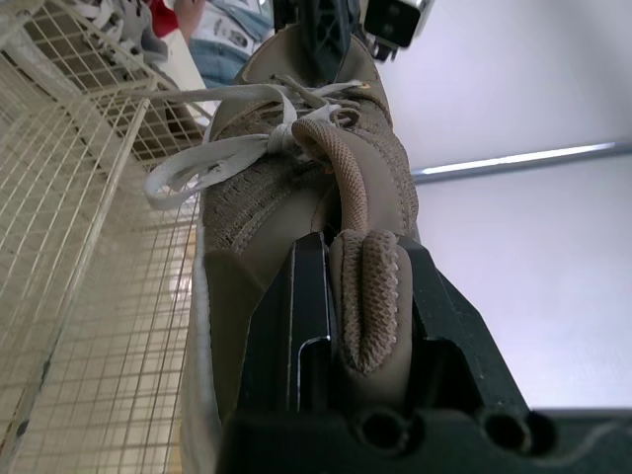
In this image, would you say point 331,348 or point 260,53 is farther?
point 260,53

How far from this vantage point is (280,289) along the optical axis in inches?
2.74

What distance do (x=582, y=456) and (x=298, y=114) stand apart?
13.7cm

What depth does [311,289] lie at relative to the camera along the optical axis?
2.65 inches

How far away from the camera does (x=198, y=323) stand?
3.81 inches

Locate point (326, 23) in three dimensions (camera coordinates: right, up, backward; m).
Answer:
(0.004, 0.104, -0.185)

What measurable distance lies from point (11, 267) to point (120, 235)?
117 millimetres

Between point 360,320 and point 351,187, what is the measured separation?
39 mm

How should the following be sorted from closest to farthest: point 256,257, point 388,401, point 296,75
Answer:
point 388,401 → point 256,257 → point 296,75

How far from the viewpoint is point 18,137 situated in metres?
0.284

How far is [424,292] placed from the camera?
67 mm

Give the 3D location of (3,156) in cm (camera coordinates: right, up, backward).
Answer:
(-22.4, 5.8, -27.0)

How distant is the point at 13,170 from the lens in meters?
0.274

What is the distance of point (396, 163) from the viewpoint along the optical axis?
4.76 inches

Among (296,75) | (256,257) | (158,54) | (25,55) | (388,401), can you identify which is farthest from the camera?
(158,54)

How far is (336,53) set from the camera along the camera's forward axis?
19.0cm

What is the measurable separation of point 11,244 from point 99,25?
0.635 feet

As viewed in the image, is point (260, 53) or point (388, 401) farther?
point (260, 53)

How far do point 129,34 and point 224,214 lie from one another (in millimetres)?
341

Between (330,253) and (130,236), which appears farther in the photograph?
(130,236)

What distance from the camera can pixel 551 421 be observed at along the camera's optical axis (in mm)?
48

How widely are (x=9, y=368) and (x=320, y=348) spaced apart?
0.902ft

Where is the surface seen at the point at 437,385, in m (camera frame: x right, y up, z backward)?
(0.019, -0.023, -0.061)
